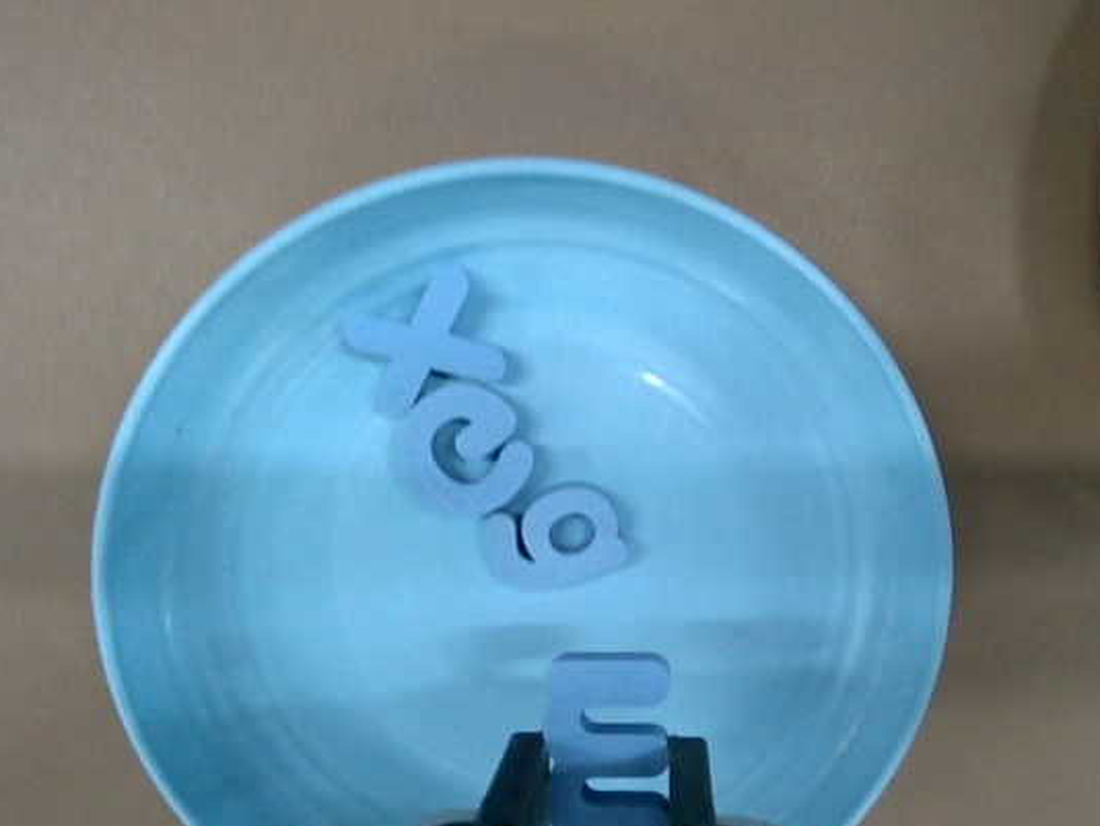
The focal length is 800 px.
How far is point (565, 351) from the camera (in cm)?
19.5
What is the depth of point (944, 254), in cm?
20.7
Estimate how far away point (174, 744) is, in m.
0.185
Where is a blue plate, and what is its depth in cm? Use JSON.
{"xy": [816, 515], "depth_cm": 20.7}
